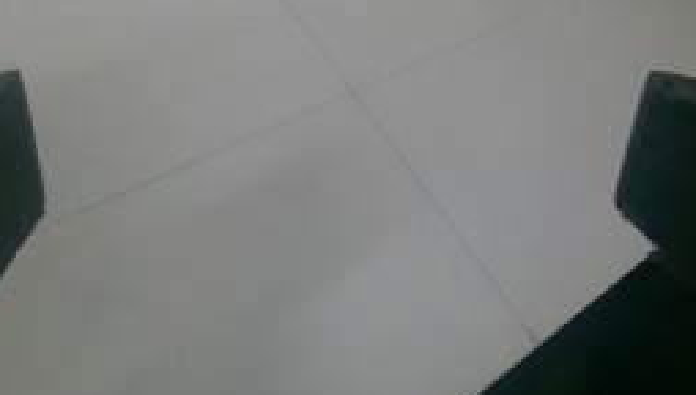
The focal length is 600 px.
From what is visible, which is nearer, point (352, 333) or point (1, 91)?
point (1, 91)

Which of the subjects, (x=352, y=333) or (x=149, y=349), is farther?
(x=352, y=333)

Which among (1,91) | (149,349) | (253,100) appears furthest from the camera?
(253,100)

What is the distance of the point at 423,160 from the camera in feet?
0.725

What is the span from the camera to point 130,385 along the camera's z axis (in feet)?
0.521

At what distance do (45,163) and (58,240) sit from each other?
0.086 ft

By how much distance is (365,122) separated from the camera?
8.68 inches

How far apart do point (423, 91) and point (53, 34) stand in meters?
0.140

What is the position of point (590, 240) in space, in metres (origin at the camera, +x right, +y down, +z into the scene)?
(0.088, 0.015, 0.229)

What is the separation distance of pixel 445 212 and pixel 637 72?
13.1 centimetres

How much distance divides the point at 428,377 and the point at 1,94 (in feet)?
0.489

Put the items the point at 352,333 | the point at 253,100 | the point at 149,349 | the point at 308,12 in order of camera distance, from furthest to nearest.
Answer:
1. the point at 308,12
2. the point at 253,100
3. the point at 352,333
4. the point at 149,349

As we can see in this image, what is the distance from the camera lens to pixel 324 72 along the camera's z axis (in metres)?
0.225

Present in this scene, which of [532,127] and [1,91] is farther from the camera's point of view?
[532,127]

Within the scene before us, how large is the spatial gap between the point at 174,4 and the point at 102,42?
3.3 centimetres

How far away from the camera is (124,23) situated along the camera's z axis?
0.207 m

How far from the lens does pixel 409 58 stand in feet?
0.790

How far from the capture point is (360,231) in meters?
0.201

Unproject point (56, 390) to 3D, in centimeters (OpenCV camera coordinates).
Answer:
(-7.6, 5.1, 15.2)

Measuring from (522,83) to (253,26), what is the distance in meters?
0.114

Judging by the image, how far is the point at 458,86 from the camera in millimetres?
242

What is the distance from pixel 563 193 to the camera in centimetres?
23.5

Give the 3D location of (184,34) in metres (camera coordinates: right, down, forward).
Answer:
(-0.061, -0.061, 0.213)
